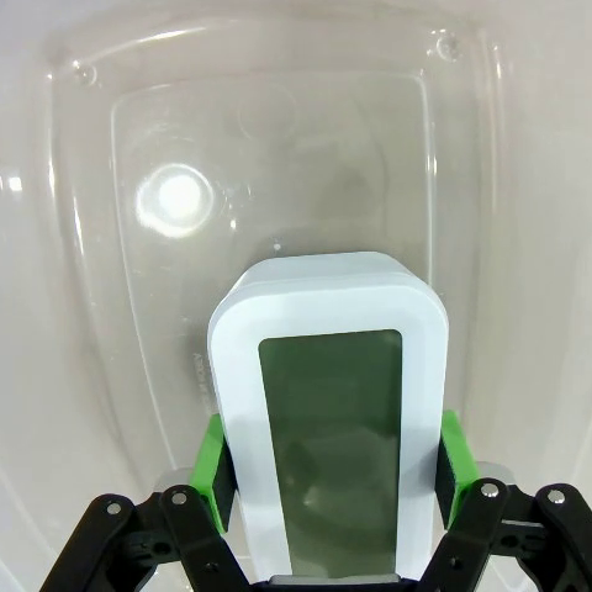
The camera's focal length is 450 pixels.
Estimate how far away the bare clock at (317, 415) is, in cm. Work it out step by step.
Physical size ~ 6.0 cm
Endpoints: (221, 416), (440, 414)
Size in the image = sqrt((440 - 221)**2 + (416 - 414)**2) = 219 px
Depth = focal length * physical size / size in the image = 450 * 6.0 / 219 = 12.3 cm
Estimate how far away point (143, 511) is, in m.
0.094
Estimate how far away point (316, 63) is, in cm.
13.8
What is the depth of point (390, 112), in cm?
14.7
